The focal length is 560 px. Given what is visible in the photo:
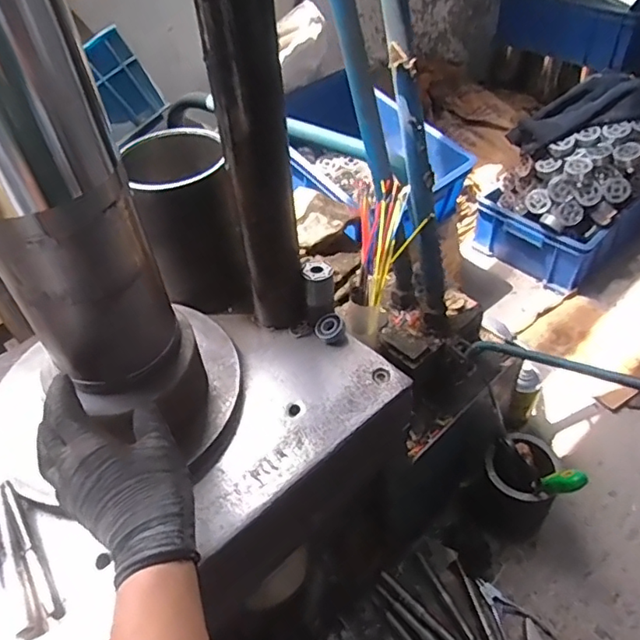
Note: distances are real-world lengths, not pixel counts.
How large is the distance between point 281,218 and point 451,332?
317mm

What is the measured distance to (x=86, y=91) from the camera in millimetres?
373

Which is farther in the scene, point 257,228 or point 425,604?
point 425,604

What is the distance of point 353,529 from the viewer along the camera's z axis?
31.86 inches

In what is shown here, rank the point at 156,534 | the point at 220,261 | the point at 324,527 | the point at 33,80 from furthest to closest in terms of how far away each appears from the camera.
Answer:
the point at 324,527
the point at 220,261
the point at 156,534
the point at 33,80

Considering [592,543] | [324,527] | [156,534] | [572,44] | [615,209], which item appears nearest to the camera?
[156,534]

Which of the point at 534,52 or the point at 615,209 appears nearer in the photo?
the point at 615,209

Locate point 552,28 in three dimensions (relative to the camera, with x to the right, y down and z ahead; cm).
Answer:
(59.8, -75.3, 145.1)

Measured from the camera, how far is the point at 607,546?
0.88 meters

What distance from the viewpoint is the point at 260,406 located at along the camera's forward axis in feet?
1.93

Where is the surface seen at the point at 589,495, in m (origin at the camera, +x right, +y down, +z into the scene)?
(0.445, 0.290, 0.936)

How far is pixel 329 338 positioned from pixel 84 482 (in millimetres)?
314

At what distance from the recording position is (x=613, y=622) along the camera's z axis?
2.708ft

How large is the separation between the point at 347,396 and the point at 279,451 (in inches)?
3.72

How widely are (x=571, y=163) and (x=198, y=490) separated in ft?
3.43

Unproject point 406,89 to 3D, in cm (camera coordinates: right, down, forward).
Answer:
(8.7, -23.4, 56.4)

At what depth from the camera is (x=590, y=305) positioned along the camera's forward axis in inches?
49.74

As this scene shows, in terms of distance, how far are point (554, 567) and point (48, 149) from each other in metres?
0.91

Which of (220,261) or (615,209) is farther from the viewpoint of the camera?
(615,209)

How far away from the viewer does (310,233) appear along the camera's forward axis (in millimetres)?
854

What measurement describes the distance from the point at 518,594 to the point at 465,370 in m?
0.37

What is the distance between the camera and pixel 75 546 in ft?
1.64

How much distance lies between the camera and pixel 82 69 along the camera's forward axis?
0.36 meters
